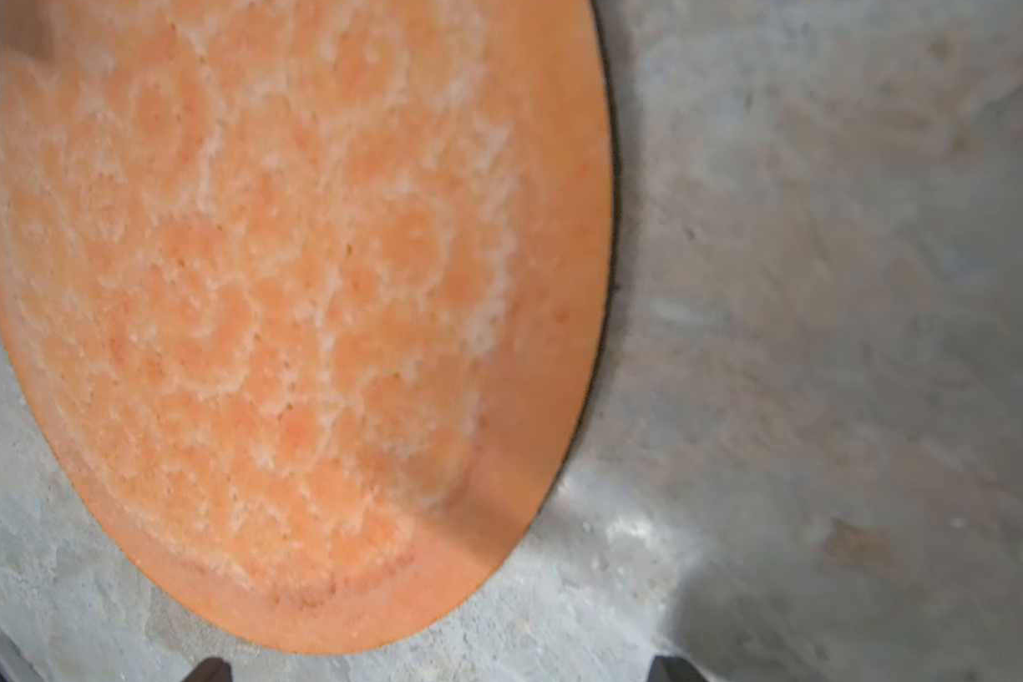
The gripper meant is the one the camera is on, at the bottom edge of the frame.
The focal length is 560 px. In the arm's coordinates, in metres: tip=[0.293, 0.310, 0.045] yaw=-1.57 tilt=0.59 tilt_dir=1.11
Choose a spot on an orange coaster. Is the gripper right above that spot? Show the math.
Orange coaster: pixel (292, 155)
Where the gripper would land: (518, 579)
Offset right in the image ≈ -0.050 m
Offset up in the image ≈ 0.081 m
Image right, in the arm's axes = (cos(yaw), sin(yaw)) = (cos(-1.57), sin(-1.57)) = (0.001, -1.000)
Image up, in the arm's axes = (-sin(yaw), cos(yaw)) = (1.000, 0.001)
Move = offset right × image right + offset up × image up = -0.050 × (0.001, -1.000) + 0.081 × (1.000, 0.001) = (0.081, 0.050) m
New position = tip + move = (0.293, 0.310) + (0.081, 0.050) = (0.374, 0.360) m
Distance to move = √(0.081² + 0.050²) = 0.095 m
Lined up (within 0.02 m)? 0.095 ≥ 0.02, so no
